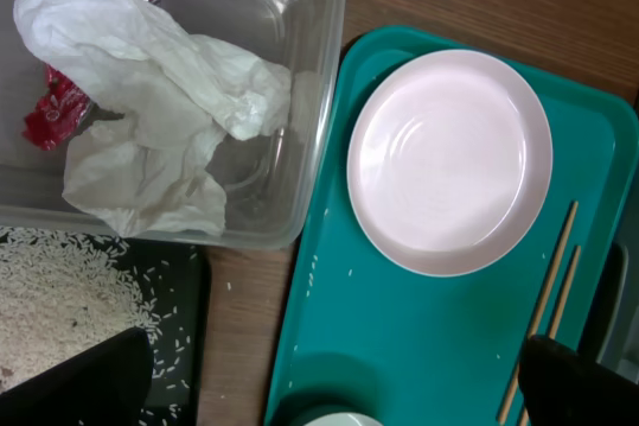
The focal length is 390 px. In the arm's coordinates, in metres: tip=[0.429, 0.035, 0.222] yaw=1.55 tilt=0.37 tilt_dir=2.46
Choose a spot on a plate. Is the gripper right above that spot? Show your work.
Plate: pixel (451, 153)
Where the gripper would land: (283, 238)
Offset right in the image ≈ 0.153 m
Offset up in the image ≈ 0.046 m
Image right, in the arm's axes = (cos(yaw), sin(yaw)) = (cos(1.55), sin(1.55)) = (0.021, 1.000)
Image up, in the arm's axes = (-sin(yaw), cos(yaw)) = (-1.000, 0.021)
Move = offset right × image right + offset up × image up = 0.153 × (0.021, 1.000) + 0.046 × (-1.000, 0.021) = (-0.043, 0.154) m
Goal = tip + move = (0.429, 0.035) + (-0.043, 0.154) = (0.386, 0.189) m
Distance to move = √((-0.043)² + 0.154²) = 0.160 m
Lined up (within 0.02 m)? 0.160 ≥ 0.02, so no
